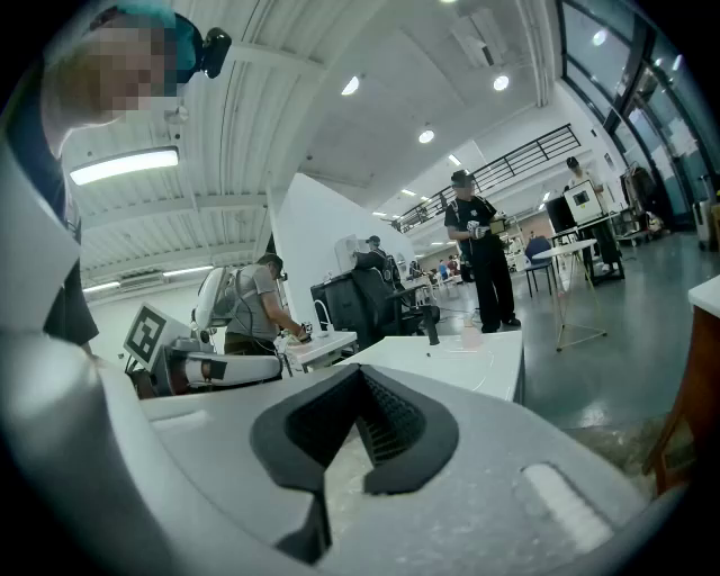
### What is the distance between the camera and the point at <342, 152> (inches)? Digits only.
178.6

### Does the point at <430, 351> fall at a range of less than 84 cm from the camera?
Yes.

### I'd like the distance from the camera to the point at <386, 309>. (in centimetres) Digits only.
144.7

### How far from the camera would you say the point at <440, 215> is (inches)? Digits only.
210.9

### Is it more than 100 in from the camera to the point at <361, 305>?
No.

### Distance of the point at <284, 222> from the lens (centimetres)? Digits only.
190.8

